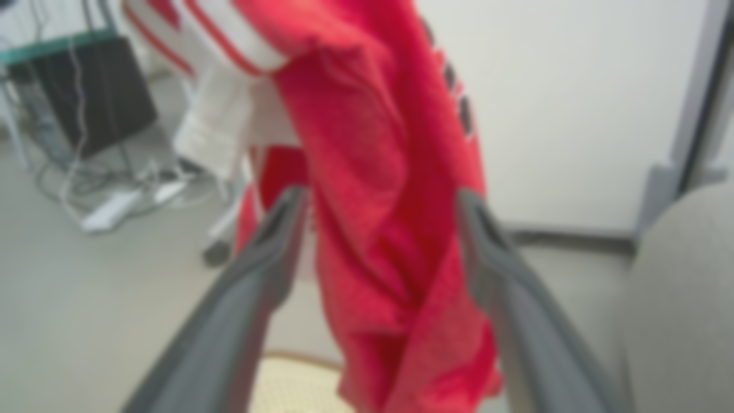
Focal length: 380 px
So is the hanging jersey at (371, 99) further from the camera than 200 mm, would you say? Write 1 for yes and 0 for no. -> 0
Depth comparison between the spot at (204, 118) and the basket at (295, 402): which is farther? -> the basket at (295, 402)
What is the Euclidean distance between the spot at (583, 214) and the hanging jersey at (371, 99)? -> 772 mm
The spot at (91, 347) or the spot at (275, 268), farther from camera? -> the spot at (91, 347)
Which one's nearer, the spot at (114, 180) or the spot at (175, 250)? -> the spot at (175, 250)
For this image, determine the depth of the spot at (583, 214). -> 747 mm
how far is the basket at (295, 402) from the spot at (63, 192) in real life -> 1440 mm
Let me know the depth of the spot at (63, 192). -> 1450 mm
